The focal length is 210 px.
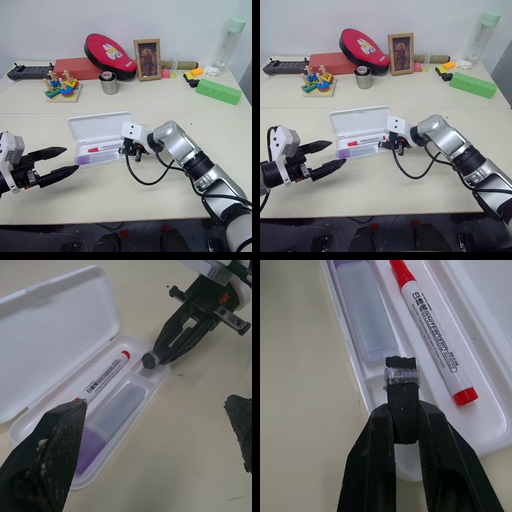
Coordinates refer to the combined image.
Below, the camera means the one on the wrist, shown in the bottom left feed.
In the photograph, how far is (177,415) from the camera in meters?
0.236

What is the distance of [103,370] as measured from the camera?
0.852 feet

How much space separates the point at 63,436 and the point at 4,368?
146 millimetres

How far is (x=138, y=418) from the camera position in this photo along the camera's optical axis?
0.230m

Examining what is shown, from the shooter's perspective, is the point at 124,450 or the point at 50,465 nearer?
the point at 50,465

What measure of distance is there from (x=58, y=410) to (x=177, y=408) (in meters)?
0.182

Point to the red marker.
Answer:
(101, 376)

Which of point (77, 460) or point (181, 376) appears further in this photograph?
point (181, 376)

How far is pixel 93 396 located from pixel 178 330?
123 mm

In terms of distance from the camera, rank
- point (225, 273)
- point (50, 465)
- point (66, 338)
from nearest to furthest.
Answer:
point (50, 465) < point (225, 273) < point (66, 338)

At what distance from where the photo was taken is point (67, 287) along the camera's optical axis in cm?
22.4

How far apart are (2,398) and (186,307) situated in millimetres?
210

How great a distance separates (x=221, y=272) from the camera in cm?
17.2

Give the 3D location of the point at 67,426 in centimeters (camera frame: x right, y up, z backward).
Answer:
(-2.1, -1.5, -7.8)

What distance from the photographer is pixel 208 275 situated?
0.171m

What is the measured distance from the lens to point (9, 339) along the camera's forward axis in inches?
7.42

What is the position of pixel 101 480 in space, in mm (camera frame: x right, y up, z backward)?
(-21, -84, -186)

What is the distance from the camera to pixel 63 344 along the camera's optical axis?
9.21 inches
